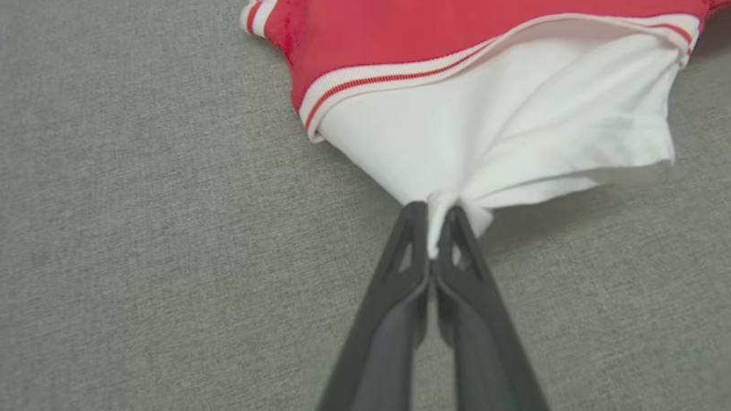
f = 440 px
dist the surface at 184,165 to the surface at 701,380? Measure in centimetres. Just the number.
20.2

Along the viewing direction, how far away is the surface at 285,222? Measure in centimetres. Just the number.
16.8

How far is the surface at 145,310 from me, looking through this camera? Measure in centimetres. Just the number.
15.9

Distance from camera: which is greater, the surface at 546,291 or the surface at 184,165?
surface at 184,165

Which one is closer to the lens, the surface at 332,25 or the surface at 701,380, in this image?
surface at 701,380

